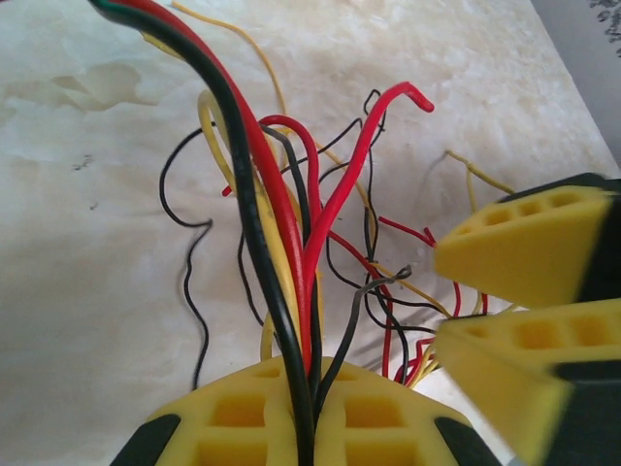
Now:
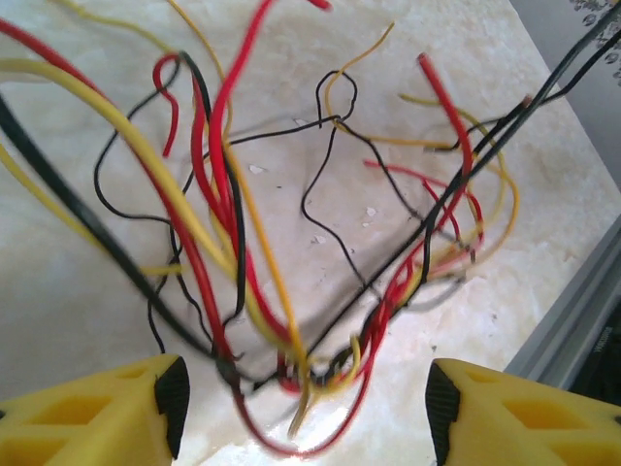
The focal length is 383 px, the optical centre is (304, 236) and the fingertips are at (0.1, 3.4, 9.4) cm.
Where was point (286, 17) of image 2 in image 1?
[358, 64]
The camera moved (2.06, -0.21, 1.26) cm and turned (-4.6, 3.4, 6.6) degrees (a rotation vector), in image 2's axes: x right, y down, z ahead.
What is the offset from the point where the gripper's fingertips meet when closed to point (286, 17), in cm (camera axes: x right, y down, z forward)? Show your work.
Same point in image 1: (358, 64)
Lens distortion: small
Without the rotation = (358, 64) rotated by (4.6, -3.4, -6.6) degrees = (314, 23)
Disparity in x = 314 - 286 = 28 px
Pixels from centre = 314 - 304 = 10 px
Depth = (focal length · move right - pixels from centre · move ahead) / disparity = (383 · 2.06 - 10 · 1.26) / 28 = (788.98 - 12.6) / 28 = 776.38 / 28 = 27.7 cm
Right of the camera = (x - centre x) · depth / focal length = (286 - 304) · 27.7 / 383 = -1.3 cm
Down from the camera = (y - centre y) · depth / focal length = (17 - 236) · 27.7 / 383 = -15.8 cm
From the fingertips = (right, down, depth) - fingertips = (-1.3, -15.8, 27.7) - (0.1, 3.4, 9.4) = (-1.4, -19.2, 18.3) cm
Would closing now pinch that exact spot? no
